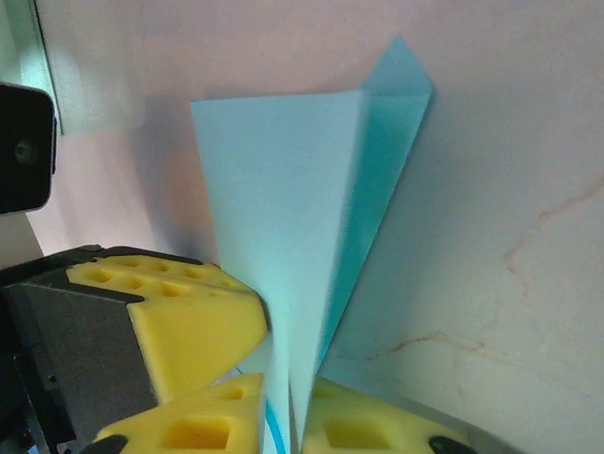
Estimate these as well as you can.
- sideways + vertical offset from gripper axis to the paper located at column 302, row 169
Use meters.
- right 0.005 m and up 0.047 m
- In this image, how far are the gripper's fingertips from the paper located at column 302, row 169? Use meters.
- 0.052 m
